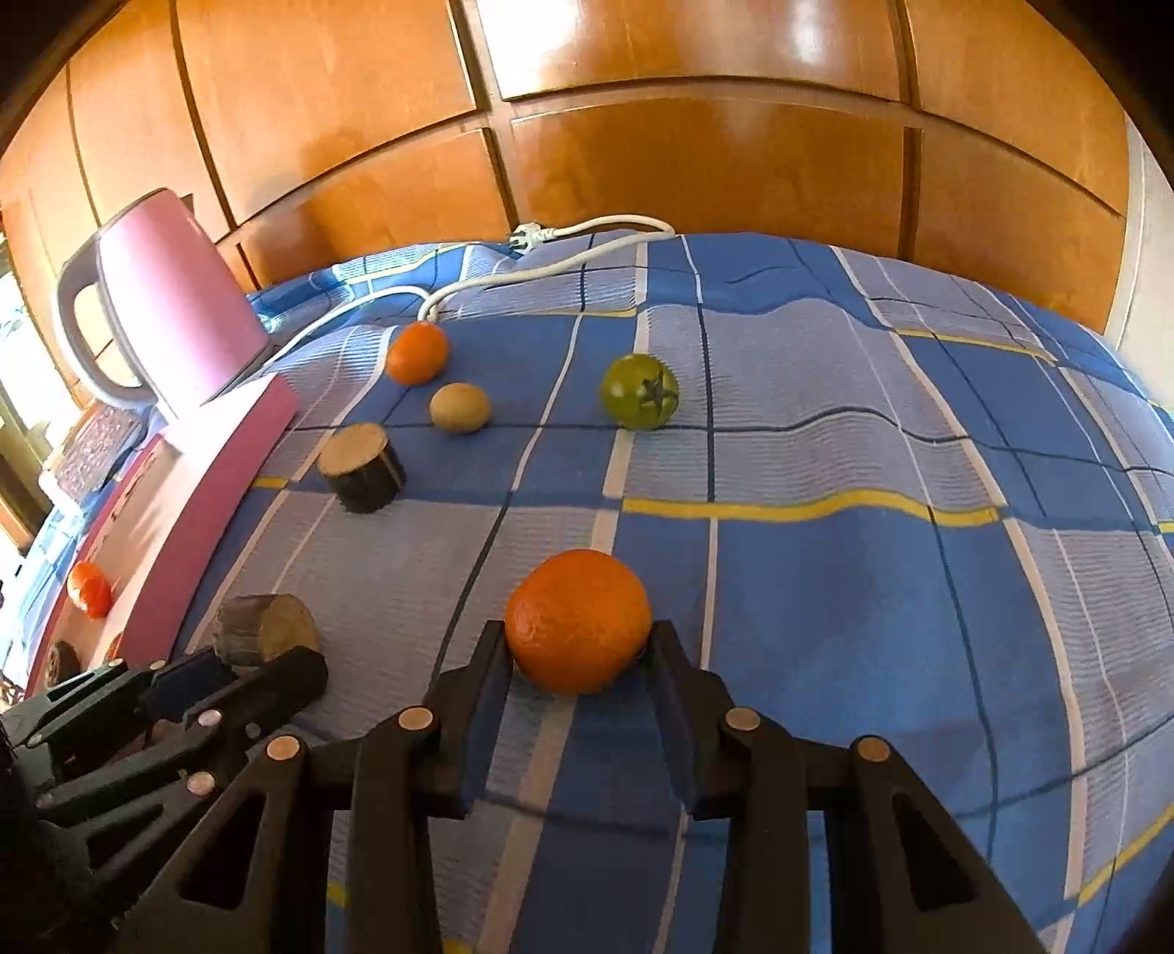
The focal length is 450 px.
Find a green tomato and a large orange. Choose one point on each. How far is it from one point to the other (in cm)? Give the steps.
Green tomato: at (637, 389), depth ≈ 17.7 cm
Large orange: at (580, 614), depth ≈ 10.3 cm
Difference in the image plane ≈ 7.7 cm
Depth difference = 17.7 − 10.3 = 7.4 cm
Straight-line distance = √(difference in the image plane² + depth difference²) = √(7.7² + 7.4²) = 10.7 cm
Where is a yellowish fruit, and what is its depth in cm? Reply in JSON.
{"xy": [458, 409], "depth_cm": 20.3}
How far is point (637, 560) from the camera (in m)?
0.149
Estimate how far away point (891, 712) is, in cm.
9.5
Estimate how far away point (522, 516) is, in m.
0.171
